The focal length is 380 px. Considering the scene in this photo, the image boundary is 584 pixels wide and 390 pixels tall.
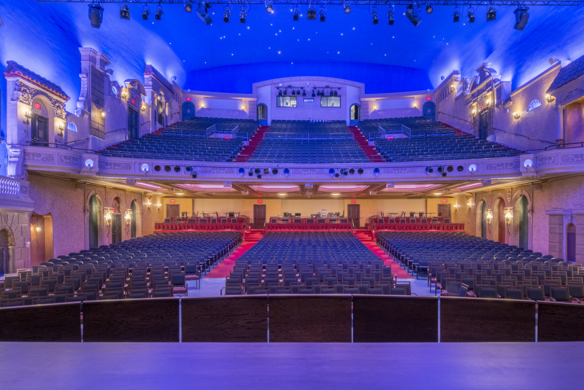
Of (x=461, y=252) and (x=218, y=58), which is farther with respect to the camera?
(x=218, y=58)

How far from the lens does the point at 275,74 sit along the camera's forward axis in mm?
35001

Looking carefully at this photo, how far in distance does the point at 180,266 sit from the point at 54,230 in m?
8.13

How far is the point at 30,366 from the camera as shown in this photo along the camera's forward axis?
282 centimetres

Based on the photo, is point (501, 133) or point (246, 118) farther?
point (246, 118)

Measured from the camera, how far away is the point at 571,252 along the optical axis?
45.1ft

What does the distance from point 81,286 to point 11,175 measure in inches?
293

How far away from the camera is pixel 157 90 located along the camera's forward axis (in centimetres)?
2815

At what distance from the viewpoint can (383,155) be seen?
22.3m

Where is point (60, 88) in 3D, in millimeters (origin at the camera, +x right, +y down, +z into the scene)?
(-9959, -4570, 17121)

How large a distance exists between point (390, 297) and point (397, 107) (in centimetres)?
3205

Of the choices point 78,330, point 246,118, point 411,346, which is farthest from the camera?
point 246,118

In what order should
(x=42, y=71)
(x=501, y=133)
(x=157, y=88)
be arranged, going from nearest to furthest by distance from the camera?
(x=42, y=71) → (x=501, y=133) → (x=157, y=88)

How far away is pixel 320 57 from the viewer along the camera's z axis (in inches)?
1262

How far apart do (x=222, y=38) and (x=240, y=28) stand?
2.23m

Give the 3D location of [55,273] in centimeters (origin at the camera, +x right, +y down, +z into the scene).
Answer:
(-575, 191, 968)

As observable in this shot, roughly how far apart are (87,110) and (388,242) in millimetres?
15956

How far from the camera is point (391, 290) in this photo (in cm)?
712

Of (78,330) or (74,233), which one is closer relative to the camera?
(78,330)

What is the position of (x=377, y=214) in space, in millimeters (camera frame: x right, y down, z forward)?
(6587, 1490, 29197)

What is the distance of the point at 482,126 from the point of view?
22989mm

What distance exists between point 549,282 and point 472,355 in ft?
24.4

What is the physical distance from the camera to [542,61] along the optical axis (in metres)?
17.3
